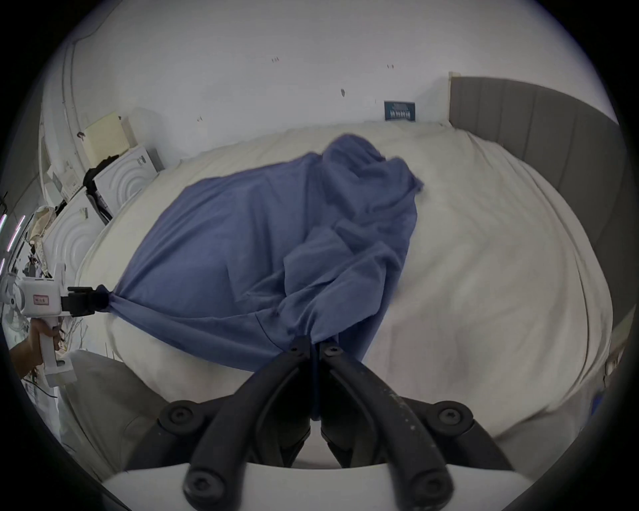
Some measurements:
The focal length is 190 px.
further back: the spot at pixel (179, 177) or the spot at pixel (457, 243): spot at pixel (179, 177)
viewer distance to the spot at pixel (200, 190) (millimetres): 407
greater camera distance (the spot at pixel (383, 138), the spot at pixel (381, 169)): spot at pixel (383, 138)
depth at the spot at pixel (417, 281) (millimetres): 180
